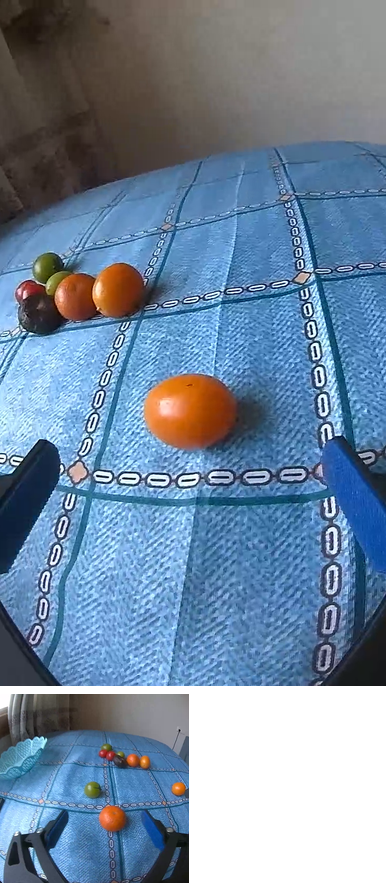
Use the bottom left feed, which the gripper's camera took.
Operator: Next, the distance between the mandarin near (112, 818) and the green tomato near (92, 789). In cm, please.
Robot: Roughly 6.1 centimetres in a straight line.
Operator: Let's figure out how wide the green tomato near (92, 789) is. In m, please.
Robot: About 0.030 metres, judging by the image.
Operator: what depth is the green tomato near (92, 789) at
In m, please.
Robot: Somewhere near 0.156 metres.
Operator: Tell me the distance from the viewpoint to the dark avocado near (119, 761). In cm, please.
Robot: 23.1 centimetres or so.
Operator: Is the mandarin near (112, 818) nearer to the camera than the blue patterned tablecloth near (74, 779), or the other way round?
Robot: The mandarin, it seems.
